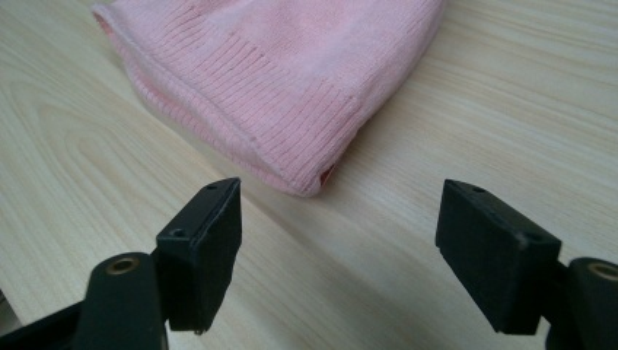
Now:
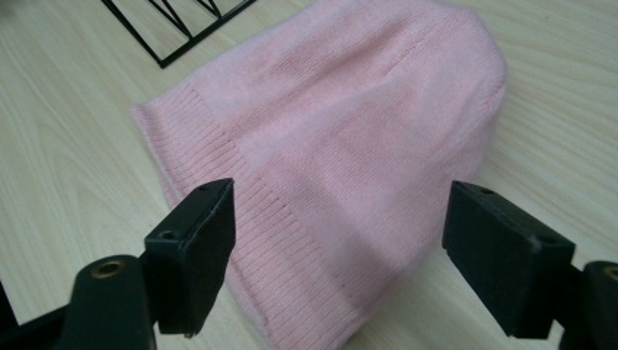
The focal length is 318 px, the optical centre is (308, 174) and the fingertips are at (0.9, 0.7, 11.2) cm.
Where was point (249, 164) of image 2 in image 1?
[221, 27]
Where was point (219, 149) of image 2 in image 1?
[189, 22]
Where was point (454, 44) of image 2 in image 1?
out of view
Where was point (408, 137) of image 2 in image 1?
out of view
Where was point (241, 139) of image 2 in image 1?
[211, 14]
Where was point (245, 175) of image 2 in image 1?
[218, 36]
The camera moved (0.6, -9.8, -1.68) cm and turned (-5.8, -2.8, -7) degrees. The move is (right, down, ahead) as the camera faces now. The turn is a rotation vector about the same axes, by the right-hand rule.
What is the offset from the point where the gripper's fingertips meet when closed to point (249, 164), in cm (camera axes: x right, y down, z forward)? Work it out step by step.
In image 1: (221, 27)
Lens distortion: small
Without the rotation = (221, 27) rotated by (5.8, 2.8, 7) degrees = (254, -21)
Disparity in y = -21 − 164 = -185 px
Pixels from centre = -21 − 174 = -195 px
Depth = (focal length × move down − pixels from centre × move ahead) / disparity = (318 × (-9.8) − (-195) × (-1.68)) / (-185) = (-3116.4 − 327.6) / (-185) = -3444 / (-185) = 18.6 cm
Right of the camera = (x − centre x) × depth / focal length = (249 − 308) × 18.6 / 318 = -3.5 cm
Down from the camera = (y − centre y) × depth / focal length = (164 − 174) × 18.6 / 318 = -0.6 cm
From the fingertips = (right, down, depth) − fingertips = (-3.5, -0.6, 18.6) − (0.9, 0.7, 11.2) = (-4.4, -1.3, 7.4) cm
Would closing now pinch that exact spot? no
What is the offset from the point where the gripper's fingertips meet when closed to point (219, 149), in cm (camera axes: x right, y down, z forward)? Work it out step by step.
In image 1: (189, 22)
Lens distortion: small
Without the rotation = (189, 22) rotated by (5.8, 2.8, 7) degrees = (222, -30)
Disparity in y = -30 − 149 = -179 px
Pixels from centre = -30 − 174 = -204 px
Depth = (focal length × move down − pixels from centre × move ahead) / disparity = (318 × (-9.8) − (-204) × (-1.68)) / (-179) = (-3116.4 − 342.72) / (-179) = -3459.12 / (-179) = 19.3 cm
Right of the camera = (x − centre x) × depth / focal length = (219 − 308) × 19.3 / 318 = -5.4 cm
Down from the camera = (y − centre y) × depth / focal length = (149 − 174) × 19.3 / 318 = -1.5 cm
From the fingertips = (right, down, depth) − fingertips = (-5.4, -1.5, 19.3) − (0.9, 0.7, 11.2) = (-6.3, -2.2, 8.1) cm
Would closing now pinch that exact spot? no
